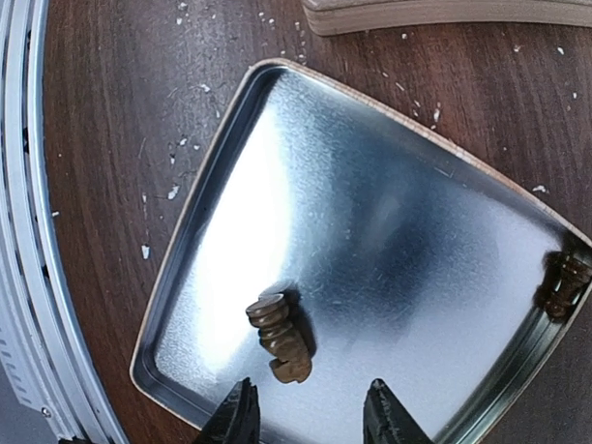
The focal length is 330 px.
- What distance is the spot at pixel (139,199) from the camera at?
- About 142 millimetres.
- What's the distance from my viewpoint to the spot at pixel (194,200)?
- About 132 millimetres.
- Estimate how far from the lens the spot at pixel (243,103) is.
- About 121 millimetres.
